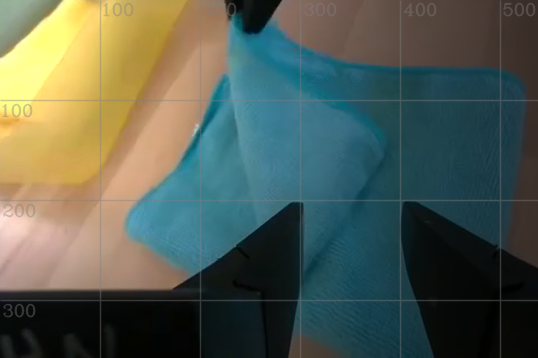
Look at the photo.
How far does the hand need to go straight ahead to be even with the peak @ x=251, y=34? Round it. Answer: 11 cm
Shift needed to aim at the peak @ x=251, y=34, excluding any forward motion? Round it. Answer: left by 5 cm, then up by 5 cm
